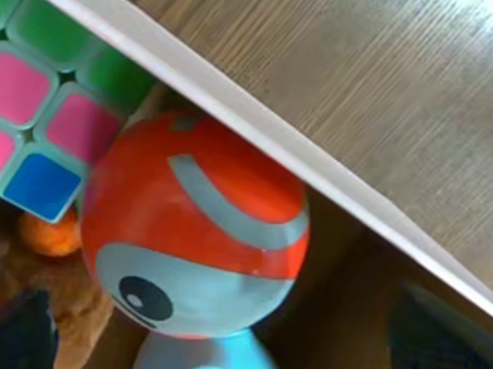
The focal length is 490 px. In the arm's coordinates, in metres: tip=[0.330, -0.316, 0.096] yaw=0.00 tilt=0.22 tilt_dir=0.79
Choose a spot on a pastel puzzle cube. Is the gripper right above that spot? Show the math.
Pastel puzzle cube: pixel (12, 84)
Going straight down, the gripper lands at: (213, 283)
Gap right in the image ≈ -0.045 m
Gap up in the image ≈ 0.038 m
Image right, in the arm's axes = (cos(yaw), sin(yaw)) = (cos(0.00), sin(0.00)) = (1.000, 0.000)
Image up, in the arm's axes = (-sin(yaw), cos(yaw)) = (0.000, 1.000)
Move = gap right × image right + gap up × image up = -0.045 × (1.000, 0.000) + 0.038 × (0.000, 1.000) = (-0.045, 0.038) m
New position = tip + move = (0.330, -0.316) + (-0.045, 0.038) = (0.285, -0.278) m
Length of the move = √((-0.045)² + 0.038²) = 0.059 m
Lined up (within 0.02 m)? 0.059 ≥ 0.02, so no
